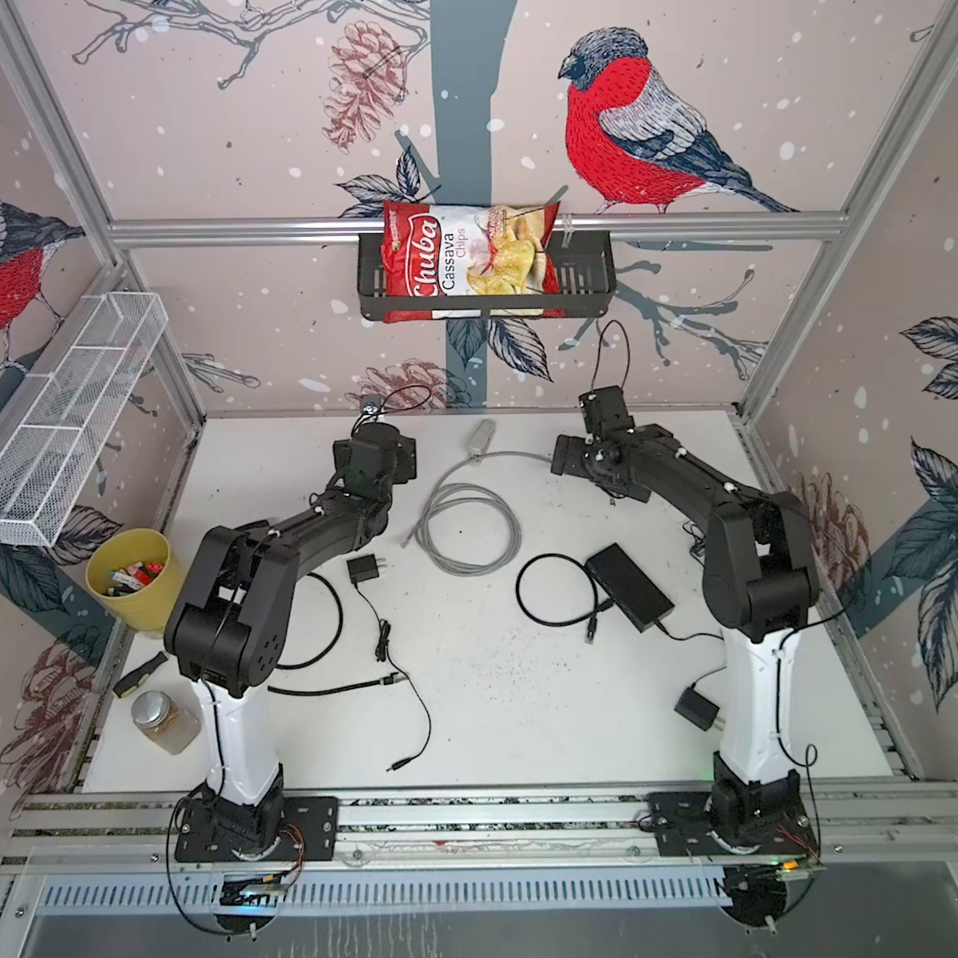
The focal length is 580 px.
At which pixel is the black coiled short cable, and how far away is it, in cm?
(591, 620), 93.0 cm
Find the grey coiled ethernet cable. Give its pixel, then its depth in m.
(437, 495), 1.083 m
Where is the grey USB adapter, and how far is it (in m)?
(481, 439), 1.149 m
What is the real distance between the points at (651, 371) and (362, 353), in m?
0.601
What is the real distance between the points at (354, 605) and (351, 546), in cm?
27.3
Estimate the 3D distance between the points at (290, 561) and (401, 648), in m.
0.430
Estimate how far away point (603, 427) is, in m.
0.826
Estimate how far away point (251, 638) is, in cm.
51.0
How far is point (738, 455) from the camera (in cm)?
117.3
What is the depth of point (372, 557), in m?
0.993
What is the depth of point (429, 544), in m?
1.008
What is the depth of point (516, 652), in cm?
90.2
